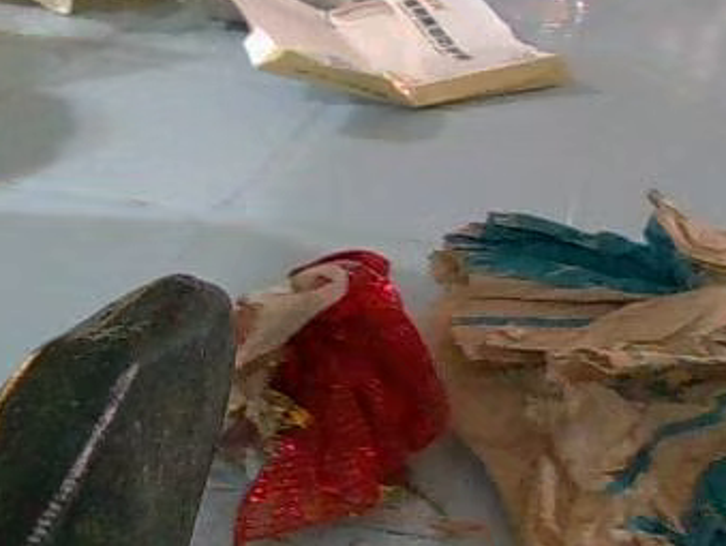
> At what distance from the camera does the spot at pixel (x=116, y=161) appear?
Somewhere near 31.3 centimetres.
> Depth to the spot at pixel (x=225, y=69), please.
Around 39.3 centimetres.
> the depth at the spot at pixel (x=172, y=118)?
Approximately 34.7 centimetres.
> Farther one, the spot at pixel (x=474, y=540) or the spot at pixel (x=504, y=80)?
The spot at pixel (x=504, y=80) is more distant.
> quick check: the spot at pixel (x=187, y=339) or the spot at pixel (x=572, y=307) closer to cam?
The spot at pixel (x=187, y=339), by the look of it.
